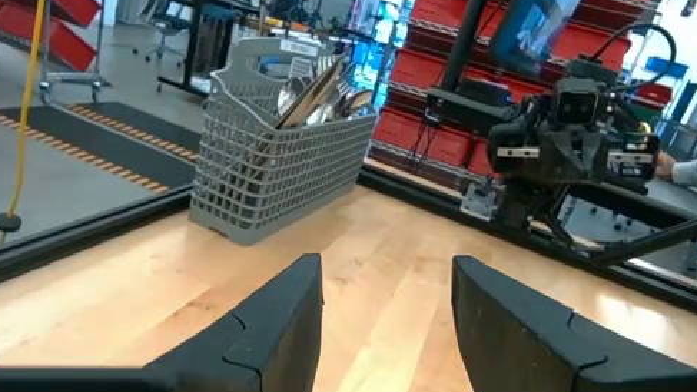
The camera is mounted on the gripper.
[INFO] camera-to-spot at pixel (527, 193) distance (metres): 0.7
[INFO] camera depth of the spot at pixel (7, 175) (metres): 2.2
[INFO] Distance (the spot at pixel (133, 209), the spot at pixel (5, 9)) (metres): 3.8
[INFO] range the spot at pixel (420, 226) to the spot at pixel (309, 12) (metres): 4.8
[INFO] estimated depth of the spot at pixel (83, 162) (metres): 2.5
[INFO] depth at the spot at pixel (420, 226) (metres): 0.7
